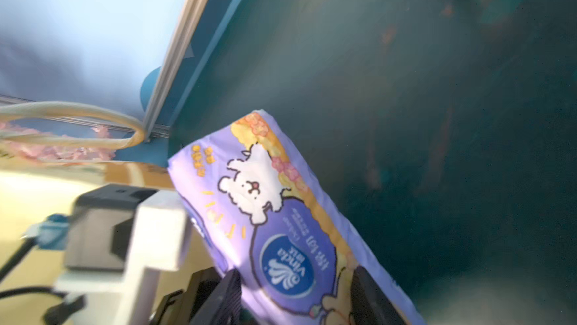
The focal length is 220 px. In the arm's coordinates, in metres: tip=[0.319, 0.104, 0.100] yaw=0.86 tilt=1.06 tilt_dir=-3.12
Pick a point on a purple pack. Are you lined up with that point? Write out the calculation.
Purple pack: pixel (274, 228)
Spot straight below the gripper: (401, 266)
Error right in the picture ~ 0.003 m
Error up in the picture ~ 0.024 m
Picture right, in the arm's axes = (cos(yaw), sin(yaw)) = (cos(0.86), sin(0.86)) = (0.652, 0.758)
Picture up, in the arm's axes = (-sin(yaw), cos(yaw)) = (-0.758, 0.652)
Move = error right * picture right + error up * picture up = 0.003 * (0.652, 0.758) + 0.024 * (-0.758, 0.652) = (-0.016, 0.018) m
Target = tip + move = (0.319, 0.104) + (-0.016, 0.018) = (0.303, 0.122) m
Length of the move = sqrt((-0.016)**2 + 0.018**2) = 0.024 m
Lined up (within 0.02 m)? 0.024 >= 0.02, so no
